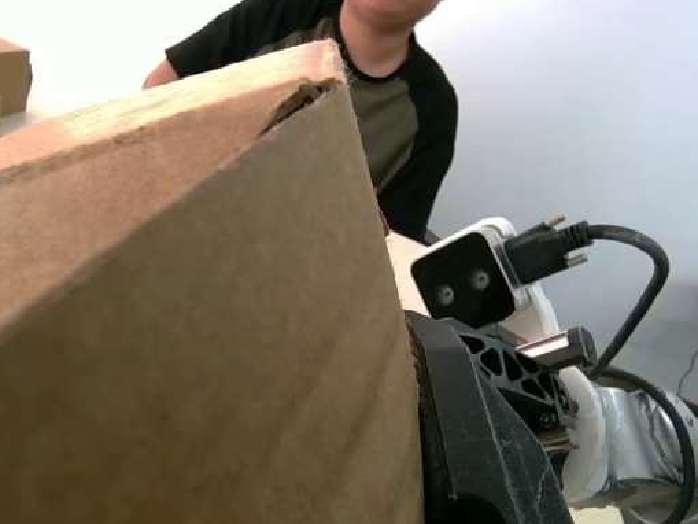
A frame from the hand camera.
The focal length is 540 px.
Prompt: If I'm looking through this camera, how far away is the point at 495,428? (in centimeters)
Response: 6.4 cm

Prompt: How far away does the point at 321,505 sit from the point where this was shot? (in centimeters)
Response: 5.6 cm

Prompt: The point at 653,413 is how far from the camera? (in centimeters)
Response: 27.3 cm

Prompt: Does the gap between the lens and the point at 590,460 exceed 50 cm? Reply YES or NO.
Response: NO

